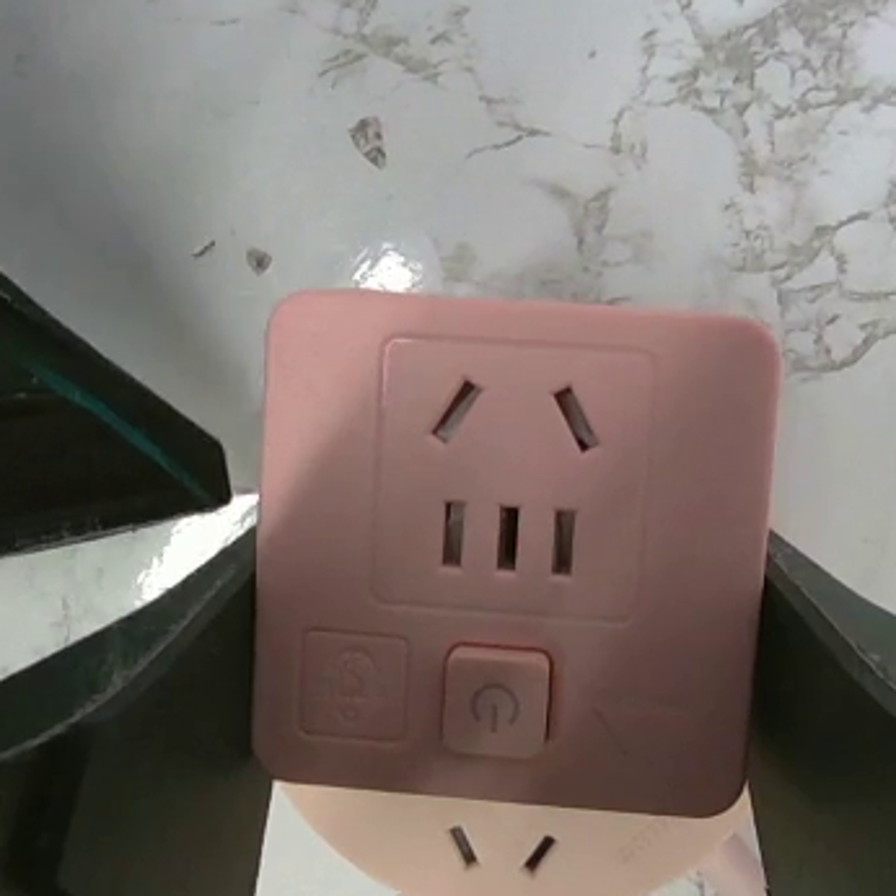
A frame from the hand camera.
Q1. How much is the width of the small pink plug? Report lengths in centimeters.
A1. 5.8

